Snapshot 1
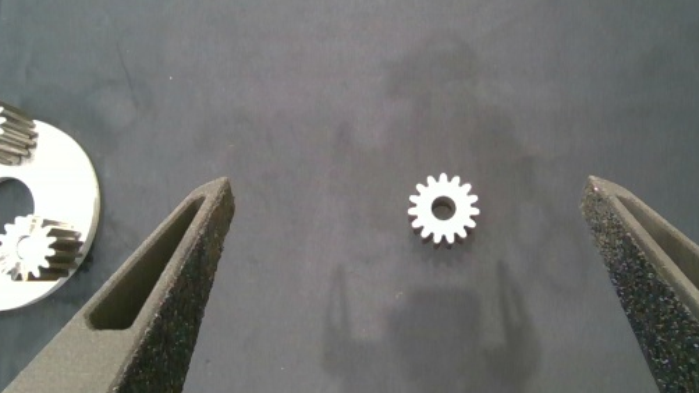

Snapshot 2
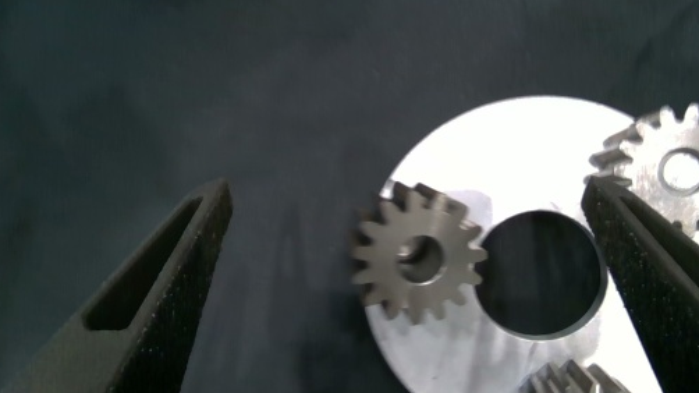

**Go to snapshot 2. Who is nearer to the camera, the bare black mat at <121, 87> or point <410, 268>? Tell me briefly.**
Point <410, 268> is closer to the camera.

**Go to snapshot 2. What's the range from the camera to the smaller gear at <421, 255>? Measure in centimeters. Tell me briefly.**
Somewhere near 16.1 cm.

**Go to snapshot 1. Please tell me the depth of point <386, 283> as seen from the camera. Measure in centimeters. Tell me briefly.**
I'd estimate 28.8 cm.

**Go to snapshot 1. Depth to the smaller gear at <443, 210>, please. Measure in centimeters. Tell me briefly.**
The smaller gear at <443, 210> sits about 28.2 cm away.

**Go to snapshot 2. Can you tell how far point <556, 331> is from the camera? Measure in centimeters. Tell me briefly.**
About 17.6 cm from the camera.

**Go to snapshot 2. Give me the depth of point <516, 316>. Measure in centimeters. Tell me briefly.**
It's roughly 17.9 cm from the lens.

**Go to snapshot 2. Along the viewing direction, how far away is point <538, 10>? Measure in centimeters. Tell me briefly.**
Somewhere near 18.4 cm.

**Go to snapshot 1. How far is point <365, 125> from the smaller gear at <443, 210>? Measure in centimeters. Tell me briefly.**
Best guess: 8.0 cm.

